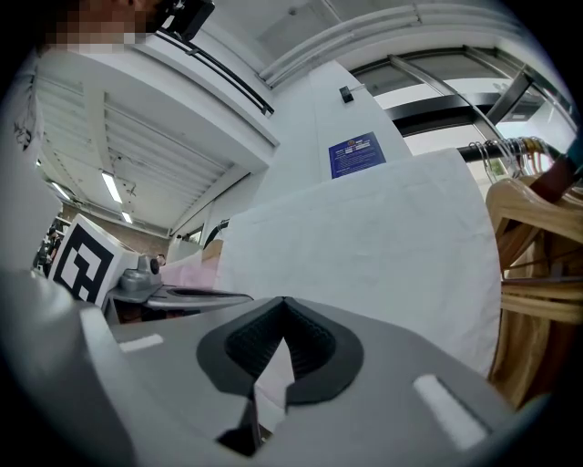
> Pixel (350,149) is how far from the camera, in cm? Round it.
71 cm.
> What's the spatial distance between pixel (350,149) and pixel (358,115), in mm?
341 mm.
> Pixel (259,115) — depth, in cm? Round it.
106 cm.
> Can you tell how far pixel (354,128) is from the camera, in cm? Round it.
72 cm.
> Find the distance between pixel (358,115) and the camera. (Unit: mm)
729 mm.
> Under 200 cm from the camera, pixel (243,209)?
Yes.
